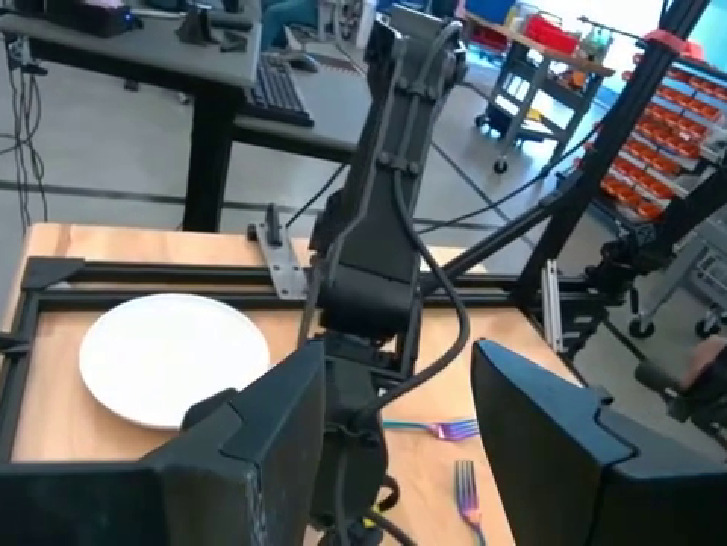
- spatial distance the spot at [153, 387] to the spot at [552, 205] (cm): 60.4
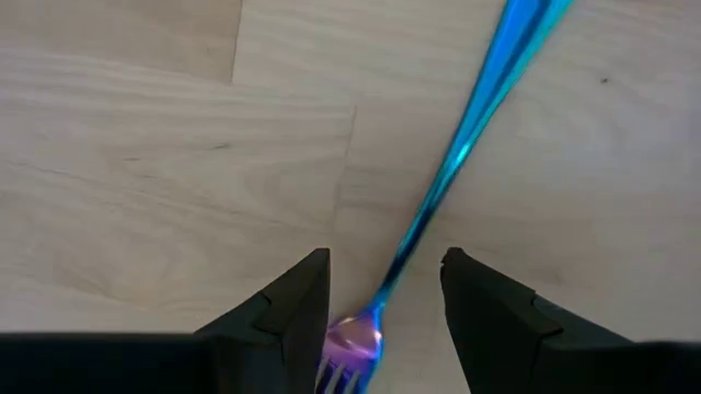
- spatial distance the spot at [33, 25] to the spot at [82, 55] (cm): 2.2
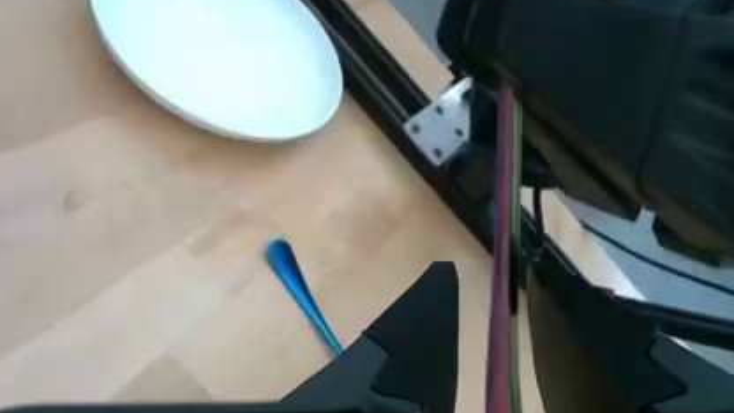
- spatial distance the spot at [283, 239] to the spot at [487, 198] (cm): 21.4
